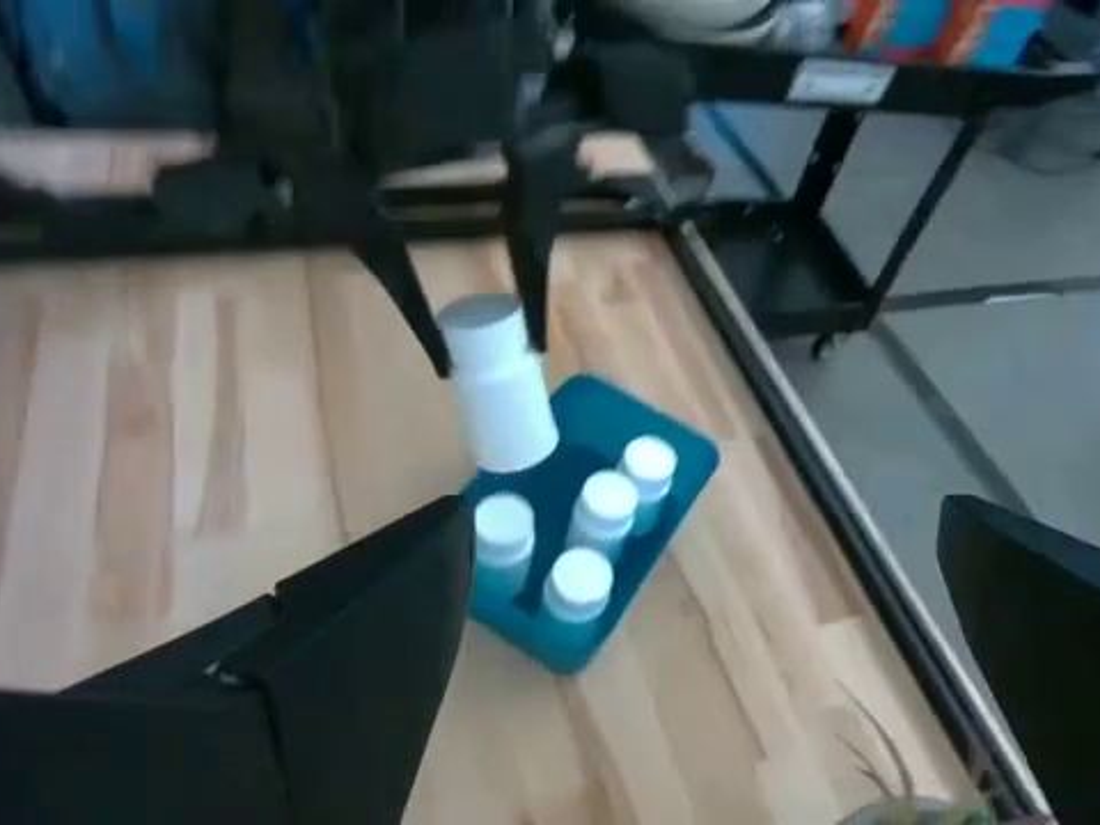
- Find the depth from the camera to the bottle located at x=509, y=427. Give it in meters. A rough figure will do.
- about 0.31 meters
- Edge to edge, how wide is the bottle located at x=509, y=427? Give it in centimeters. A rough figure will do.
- about 4 centimeters
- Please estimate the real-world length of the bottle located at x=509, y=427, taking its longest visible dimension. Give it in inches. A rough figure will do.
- about 3 inches
